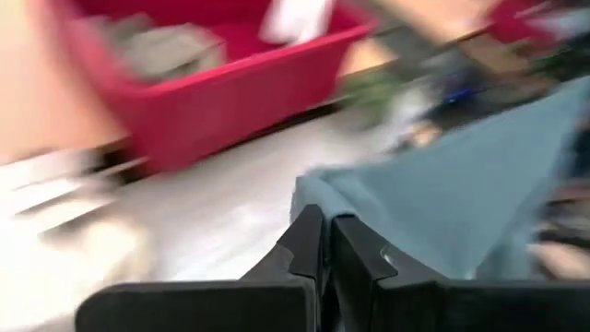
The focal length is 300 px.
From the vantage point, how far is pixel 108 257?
364 mm

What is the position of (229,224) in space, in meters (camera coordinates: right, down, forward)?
(-0.123, 0.100, 0.536)

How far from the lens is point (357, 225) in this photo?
0.087 metres

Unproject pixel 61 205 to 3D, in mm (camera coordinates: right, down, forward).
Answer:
(-282, 44, 352)

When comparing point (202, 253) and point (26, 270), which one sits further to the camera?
point (202, 253)

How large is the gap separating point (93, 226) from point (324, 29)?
0.614 metres

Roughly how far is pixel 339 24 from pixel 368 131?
0.281 metres

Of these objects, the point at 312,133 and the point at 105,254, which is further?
the point at 312,133

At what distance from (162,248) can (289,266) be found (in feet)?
1.546

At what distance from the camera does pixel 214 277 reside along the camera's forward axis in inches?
18.48

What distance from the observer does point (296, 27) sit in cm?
72.0

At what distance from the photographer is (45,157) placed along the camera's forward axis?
395 mm

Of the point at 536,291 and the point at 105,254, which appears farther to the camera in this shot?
the point at 105,254

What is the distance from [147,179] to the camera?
1.764 ft

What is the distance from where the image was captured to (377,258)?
6.6 cm

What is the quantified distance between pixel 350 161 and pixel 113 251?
0.544 meters

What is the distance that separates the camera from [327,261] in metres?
0.093
